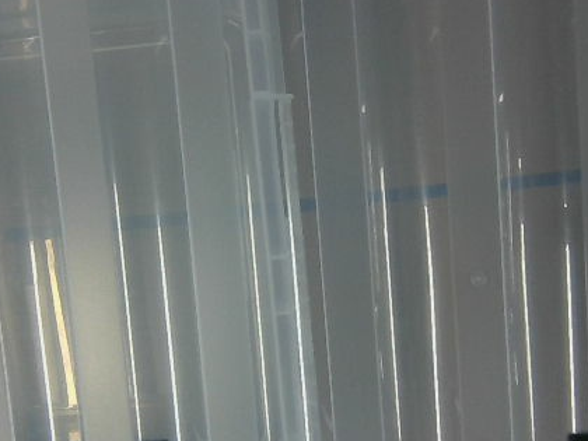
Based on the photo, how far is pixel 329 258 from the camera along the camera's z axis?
486 millimetres

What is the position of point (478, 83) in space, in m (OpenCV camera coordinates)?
(0.135, -0.100, 0.472)

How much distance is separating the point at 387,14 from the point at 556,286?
23.8 centimetres

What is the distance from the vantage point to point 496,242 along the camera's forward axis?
482mm

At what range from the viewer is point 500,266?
48.4 cm

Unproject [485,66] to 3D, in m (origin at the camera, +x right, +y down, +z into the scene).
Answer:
(0.140, -0.113, 0.471)

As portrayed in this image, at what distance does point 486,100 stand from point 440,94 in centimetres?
3.4

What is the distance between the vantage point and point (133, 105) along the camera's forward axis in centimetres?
47.3

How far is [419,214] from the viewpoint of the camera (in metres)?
0.482

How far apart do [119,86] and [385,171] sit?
0.663 ft

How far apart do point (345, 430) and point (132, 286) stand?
194mm

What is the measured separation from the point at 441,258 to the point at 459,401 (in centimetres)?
11.1

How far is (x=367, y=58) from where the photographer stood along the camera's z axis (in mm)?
473

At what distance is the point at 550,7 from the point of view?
46.5 centimetres

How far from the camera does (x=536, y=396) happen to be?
0.492m

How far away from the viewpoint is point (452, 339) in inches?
19.28

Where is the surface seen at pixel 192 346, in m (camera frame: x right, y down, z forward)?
(-0.076, 0.094, 0.489)

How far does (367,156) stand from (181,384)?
0.220 m
